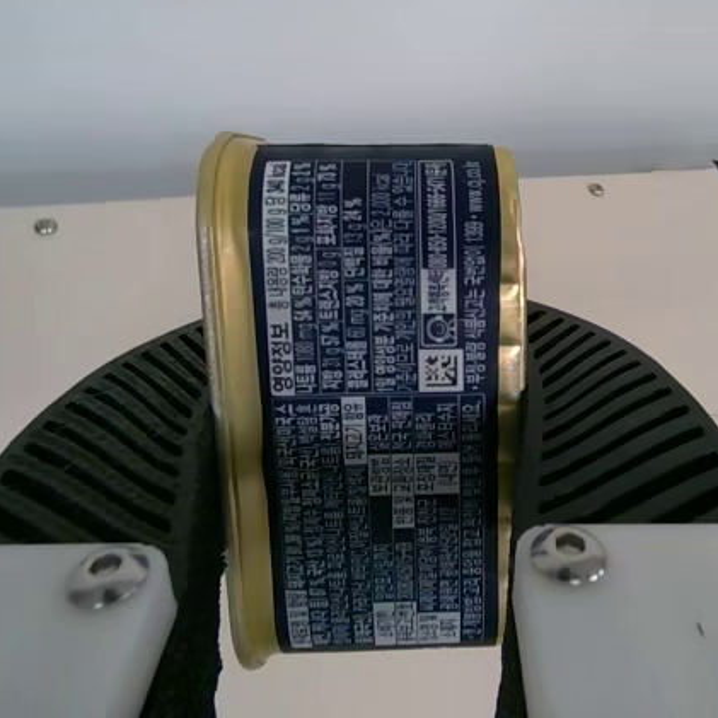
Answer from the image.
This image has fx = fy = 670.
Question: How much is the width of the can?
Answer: About 4.6cm

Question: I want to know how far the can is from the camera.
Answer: About 10.0cm

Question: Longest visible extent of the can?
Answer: About 8.0cm

